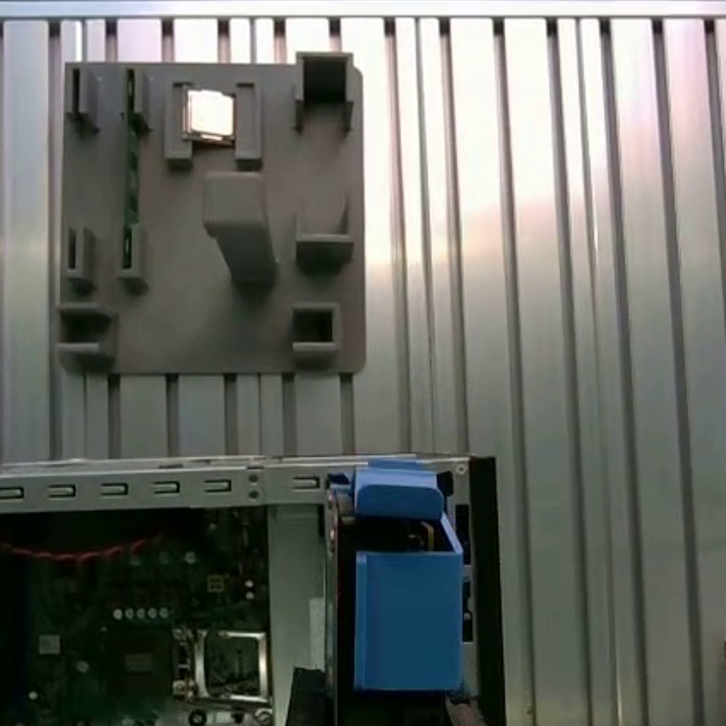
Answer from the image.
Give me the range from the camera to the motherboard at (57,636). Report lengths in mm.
433
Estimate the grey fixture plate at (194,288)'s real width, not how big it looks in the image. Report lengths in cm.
20.3
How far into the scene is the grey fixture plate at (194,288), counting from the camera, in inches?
18.0
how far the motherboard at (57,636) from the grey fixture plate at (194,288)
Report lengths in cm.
24.4
